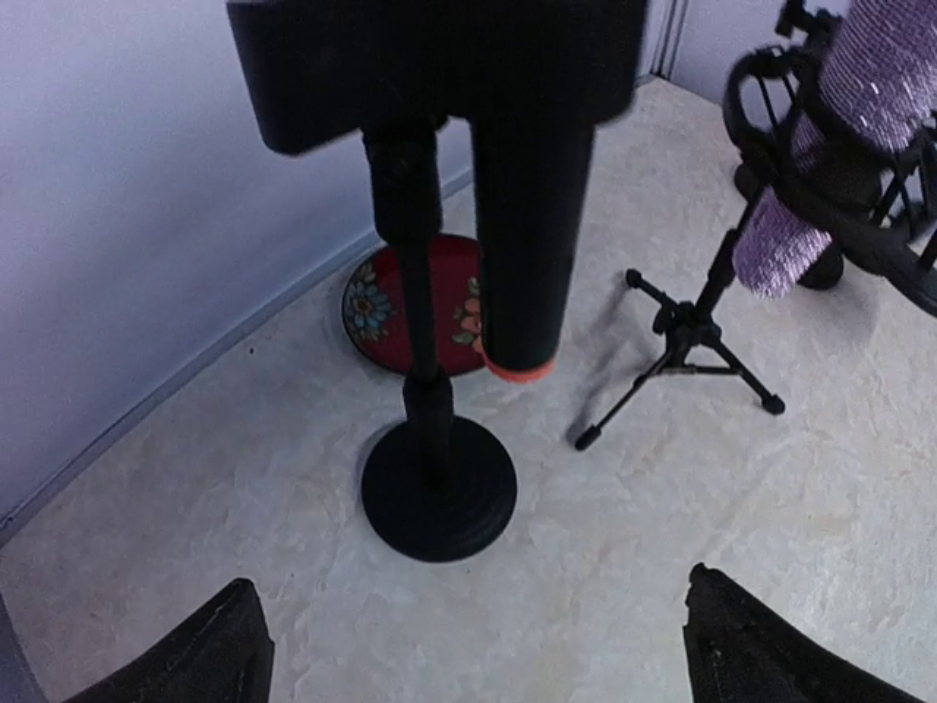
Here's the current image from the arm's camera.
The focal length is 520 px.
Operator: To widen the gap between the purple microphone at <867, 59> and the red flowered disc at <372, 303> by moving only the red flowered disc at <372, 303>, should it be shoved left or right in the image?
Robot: Left.
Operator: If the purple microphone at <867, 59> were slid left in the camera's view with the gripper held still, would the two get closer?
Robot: Yes.
